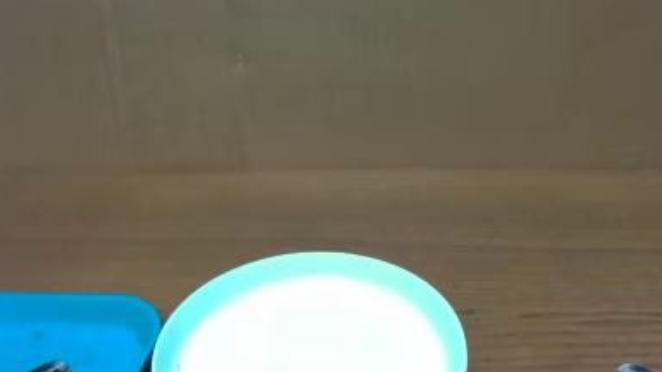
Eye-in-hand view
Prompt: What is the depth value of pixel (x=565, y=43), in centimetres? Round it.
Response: 56

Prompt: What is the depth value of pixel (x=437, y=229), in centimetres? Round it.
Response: 50

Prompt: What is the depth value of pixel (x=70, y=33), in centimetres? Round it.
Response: 62

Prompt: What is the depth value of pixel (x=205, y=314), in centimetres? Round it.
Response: 37

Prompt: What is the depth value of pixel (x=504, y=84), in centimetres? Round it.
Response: 58

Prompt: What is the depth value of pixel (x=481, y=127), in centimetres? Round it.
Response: 60

